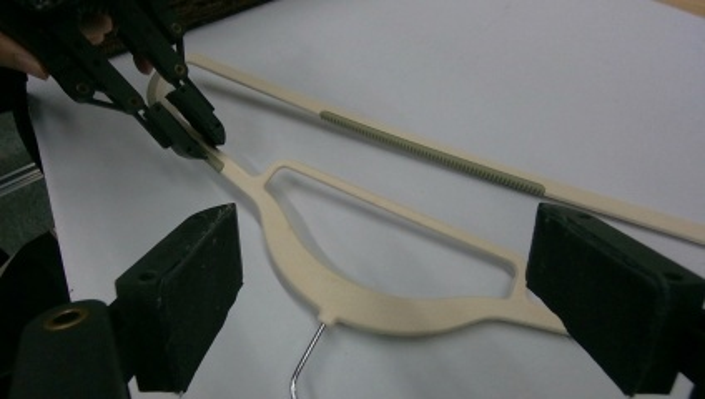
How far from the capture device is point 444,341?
16.7 centimetres

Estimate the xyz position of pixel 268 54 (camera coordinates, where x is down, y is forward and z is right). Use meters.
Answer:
(-0.128, 0.318, -0.073)

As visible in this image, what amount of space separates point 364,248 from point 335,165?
6.4 cm

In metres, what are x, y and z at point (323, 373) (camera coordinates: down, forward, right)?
(0.079, 0.162, -0.013)

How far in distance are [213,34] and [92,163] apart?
169 millimetres

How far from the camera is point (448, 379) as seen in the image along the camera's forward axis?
0.157 metres

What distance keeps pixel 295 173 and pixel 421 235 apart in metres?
0.090

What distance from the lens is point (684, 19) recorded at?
0.305 metres

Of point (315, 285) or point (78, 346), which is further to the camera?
point (315, 285)

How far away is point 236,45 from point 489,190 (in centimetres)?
25.6

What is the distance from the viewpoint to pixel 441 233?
0.201 meters

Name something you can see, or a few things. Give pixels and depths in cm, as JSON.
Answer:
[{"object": "curved shoulder", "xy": [366, 303], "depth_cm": 17.9}]

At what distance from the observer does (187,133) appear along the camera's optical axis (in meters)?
0.214

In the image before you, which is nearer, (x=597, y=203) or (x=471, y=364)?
(x=471, y=364)

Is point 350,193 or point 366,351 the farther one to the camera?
point 350,193

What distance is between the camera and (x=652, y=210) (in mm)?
200

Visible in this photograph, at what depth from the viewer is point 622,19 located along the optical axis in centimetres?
31.2

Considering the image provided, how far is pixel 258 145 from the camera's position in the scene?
252 mm
